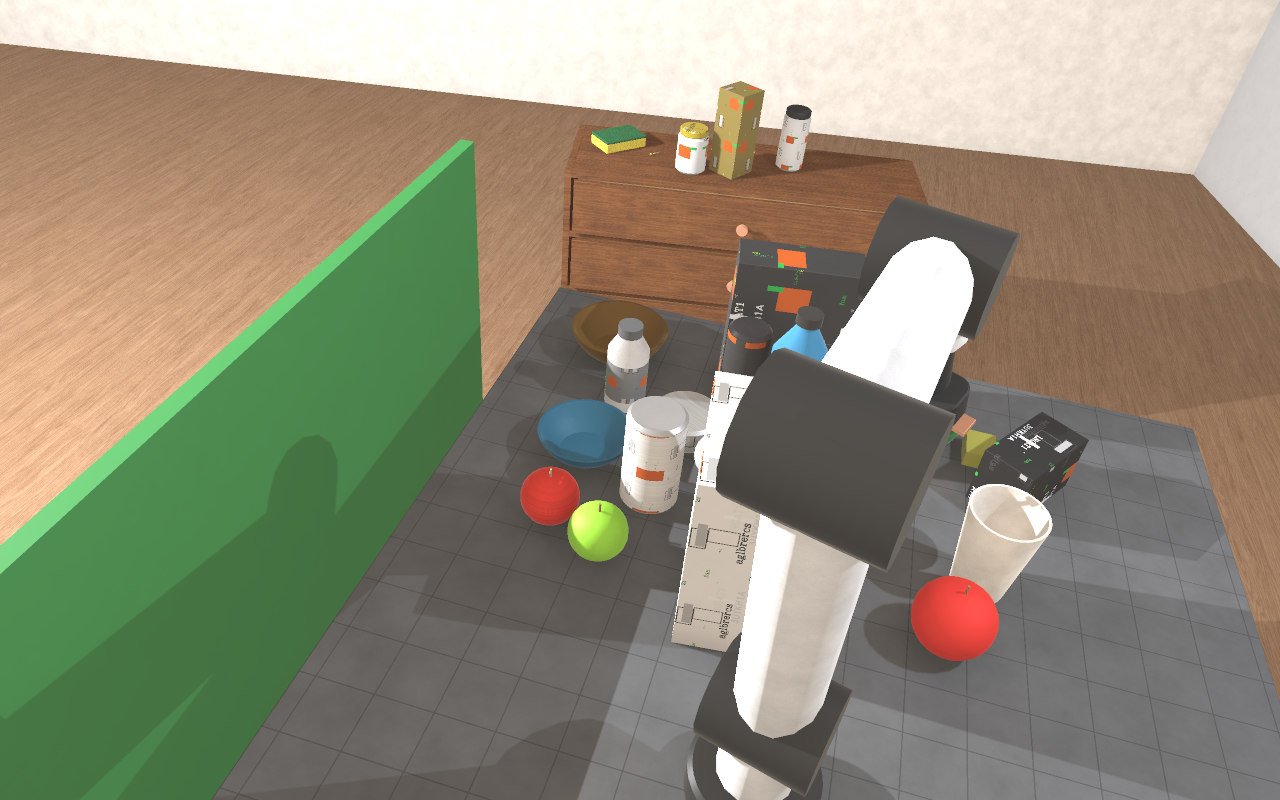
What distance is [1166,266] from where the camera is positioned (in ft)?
11.690

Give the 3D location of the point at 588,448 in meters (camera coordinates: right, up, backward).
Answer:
(-0.061, -0.058, -1.081)

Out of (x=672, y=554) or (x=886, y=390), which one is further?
(x=672, y=554)

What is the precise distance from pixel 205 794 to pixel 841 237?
164.7 centimetres

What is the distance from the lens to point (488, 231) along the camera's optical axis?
3.337 m

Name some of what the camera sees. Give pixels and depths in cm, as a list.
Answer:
- box (1032, 458): 102.3 cm
- block (975, 447): 111.5 cm

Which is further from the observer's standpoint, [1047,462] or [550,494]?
[1047,462]

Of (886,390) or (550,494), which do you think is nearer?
(886,390)

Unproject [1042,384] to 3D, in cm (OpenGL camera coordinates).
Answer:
(127.2, 4.9, -287.4)

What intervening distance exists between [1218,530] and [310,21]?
13.950ft

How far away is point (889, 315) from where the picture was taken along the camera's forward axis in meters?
0.544

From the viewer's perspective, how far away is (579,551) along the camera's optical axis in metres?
0.928

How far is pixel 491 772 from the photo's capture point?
76.4 centimetres

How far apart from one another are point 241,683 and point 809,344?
73.1 centimetres

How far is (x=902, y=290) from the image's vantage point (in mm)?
577

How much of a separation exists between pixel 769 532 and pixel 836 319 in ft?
2.132

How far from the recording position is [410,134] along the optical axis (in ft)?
12.913

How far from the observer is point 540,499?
0.948 m
